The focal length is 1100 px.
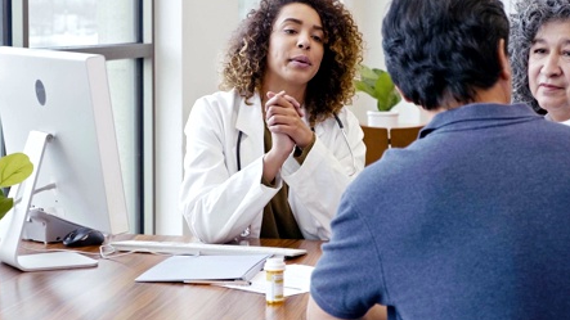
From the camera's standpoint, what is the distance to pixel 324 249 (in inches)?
63.6

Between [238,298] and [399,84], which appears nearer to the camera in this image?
[399,84]

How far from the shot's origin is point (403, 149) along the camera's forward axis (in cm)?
157

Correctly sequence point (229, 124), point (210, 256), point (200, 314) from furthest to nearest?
1. point (229, 124)
2. point (210, 256)
3. point (200, 314)

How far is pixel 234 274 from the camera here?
2.34m

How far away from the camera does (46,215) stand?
2.77m

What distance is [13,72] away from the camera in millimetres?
2530

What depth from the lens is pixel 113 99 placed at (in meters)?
4.25

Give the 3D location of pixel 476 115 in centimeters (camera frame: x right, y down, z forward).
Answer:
(27, -6, 156)

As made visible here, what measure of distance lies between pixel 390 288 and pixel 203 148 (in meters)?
1.46

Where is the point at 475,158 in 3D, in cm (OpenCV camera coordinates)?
(26, 0, 150)

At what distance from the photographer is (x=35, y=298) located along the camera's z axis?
2227 mm

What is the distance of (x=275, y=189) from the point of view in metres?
2.77

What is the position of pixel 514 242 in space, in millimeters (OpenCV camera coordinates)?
(304, 109, 1464)

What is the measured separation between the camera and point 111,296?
2.25 metres

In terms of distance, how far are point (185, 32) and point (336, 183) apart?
173 centimetres

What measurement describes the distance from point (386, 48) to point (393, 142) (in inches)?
133

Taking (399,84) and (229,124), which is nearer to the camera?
(399,84)

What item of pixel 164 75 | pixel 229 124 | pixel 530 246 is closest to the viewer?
pixel 530 246

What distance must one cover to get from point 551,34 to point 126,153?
2268mm

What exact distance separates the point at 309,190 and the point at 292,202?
0.35ft

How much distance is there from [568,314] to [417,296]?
0.20 metres

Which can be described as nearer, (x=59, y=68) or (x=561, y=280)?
(x=561, y=280)
